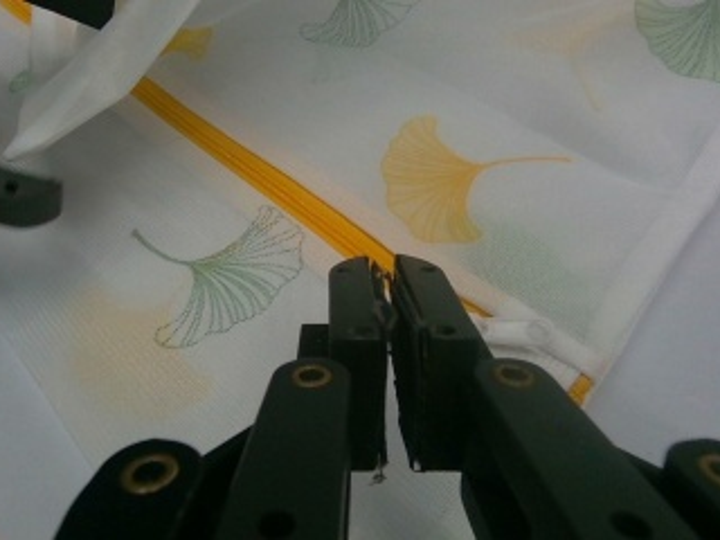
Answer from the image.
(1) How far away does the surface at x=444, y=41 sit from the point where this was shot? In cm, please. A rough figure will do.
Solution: 20cm
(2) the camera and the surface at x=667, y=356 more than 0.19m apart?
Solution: no
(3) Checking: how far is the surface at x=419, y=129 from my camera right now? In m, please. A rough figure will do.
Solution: 0.18m
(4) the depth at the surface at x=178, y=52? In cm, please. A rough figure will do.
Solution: 21cm
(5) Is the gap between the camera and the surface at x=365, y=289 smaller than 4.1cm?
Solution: no
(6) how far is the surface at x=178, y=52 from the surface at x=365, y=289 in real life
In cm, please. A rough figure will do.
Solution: 17cm
